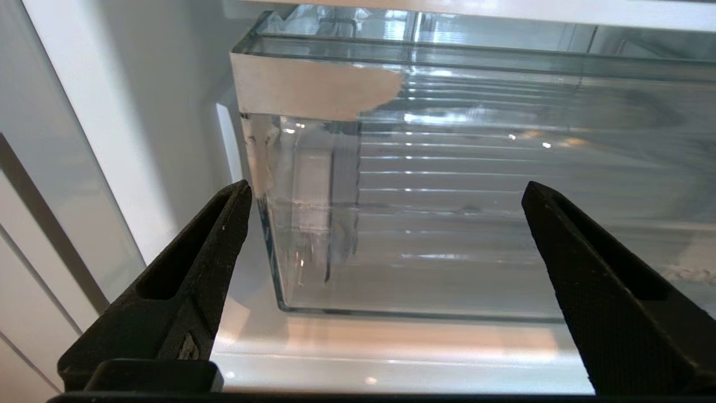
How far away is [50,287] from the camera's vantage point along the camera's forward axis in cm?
20.4

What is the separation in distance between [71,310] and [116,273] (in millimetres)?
81

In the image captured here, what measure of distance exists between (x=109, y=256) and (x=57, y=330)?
0.398 ft

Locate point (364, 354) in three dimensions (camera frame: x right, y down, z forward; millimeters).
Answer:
(3, 88, 208)

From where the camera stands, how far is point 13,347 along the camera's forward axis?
242 mm

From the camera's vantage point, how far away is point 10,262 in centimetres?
19.1

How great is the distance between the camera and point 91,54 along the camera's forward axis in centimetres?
11.2

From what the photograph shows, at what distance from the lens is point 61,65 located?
11.2 cm

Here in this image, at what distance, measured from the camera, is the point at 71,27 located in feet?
0.351

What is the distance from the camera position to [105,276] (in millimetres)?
170

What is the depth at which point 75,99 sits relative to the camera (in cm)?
11.8

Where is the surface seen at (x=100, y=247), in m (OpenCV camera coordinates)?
(-0.117, 0.020, 0.160)

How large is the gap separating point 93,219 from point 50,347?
6.49 inches

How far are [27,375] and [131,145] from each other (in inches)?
10.21

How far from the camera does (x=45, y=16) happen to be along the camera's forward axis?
104 mm

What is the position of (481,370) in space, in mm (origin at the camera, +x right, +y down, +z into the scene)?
(71, 99, 209)
